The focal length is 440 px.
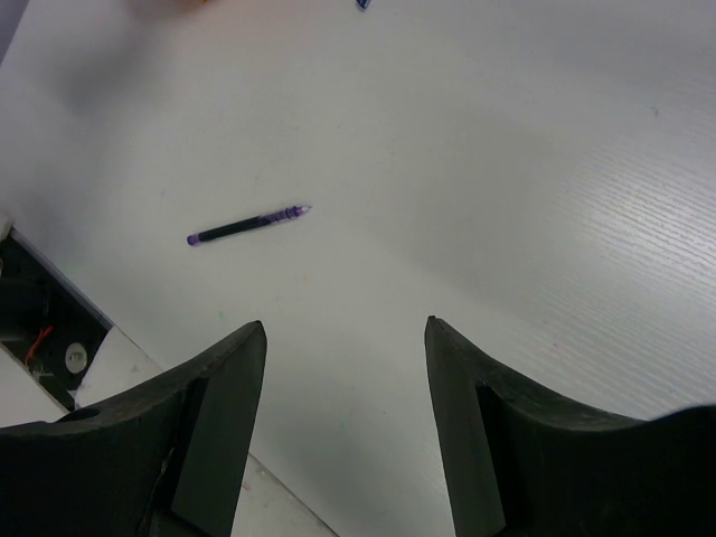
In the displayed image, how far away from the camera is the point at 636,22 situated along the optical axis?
273 millimetres

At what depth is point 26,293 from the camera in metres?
0.43

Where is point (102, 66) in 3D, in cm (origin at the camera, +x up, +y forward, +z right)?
(21.7, 46.2, -27.3)

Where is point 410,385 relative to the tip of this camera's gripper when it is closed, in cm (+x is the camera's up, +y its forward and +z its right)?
(-5.9, 15.6, 3.9)

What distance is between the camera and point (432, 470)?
0.29 meters

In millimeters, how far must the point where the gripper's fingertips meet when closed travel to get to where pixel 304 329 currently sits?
196

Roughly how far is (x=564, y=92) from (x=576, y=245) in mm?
101

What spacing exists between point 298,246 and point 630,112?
0.24m

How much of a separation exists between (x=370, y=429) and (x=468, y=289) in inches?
4.71

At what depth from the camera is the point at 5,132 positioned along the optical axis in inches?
20.37

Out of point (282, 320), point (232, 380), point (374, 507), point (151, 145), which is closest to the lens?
point (232, 380)

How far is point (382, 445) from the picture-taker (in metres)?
0.31

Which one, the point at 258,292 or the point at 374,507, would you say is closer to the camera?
the point at 374,507

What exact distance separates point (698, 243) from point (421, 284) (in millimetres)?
164

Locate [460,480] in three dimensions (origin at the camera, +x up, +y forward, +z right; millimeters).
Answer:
(-47, 99, 23)

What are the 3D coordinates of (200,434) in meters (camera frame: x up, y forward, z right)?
(-0.033, 0.088, -0.032)

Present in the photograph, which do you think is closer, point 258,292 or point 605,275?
point 605,275

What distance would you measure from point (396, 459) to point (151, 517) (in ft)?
0.84

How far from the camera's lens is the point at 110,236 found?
431mm

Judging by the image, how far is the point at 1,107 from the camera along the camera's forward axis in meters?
0.53

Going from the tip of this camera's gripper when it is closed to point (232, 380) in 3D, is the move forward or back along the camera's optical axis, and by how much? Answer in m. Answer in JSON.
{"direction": "back", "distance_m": 0.040}

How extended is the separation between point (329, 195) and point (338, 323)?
99 millimetres

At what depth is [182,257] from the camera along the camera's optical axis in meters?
0.39

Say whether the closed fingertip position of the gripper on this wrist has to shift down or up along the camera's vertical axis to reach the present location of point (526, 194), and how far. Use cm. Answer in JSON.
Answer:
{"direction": "up", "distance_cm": 7.0}

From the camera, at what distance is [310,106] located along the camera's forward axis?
14.10 inches

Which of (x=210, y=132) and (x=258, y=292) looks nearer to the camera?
(x=258, y=292)

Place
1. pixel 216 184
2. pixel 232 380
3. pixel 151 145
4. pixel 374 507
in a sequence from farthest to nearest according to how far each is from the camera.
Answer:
1. pixel 151 145
2. pixel 216 184
3. pixel 374 507
4. pixel 232 380
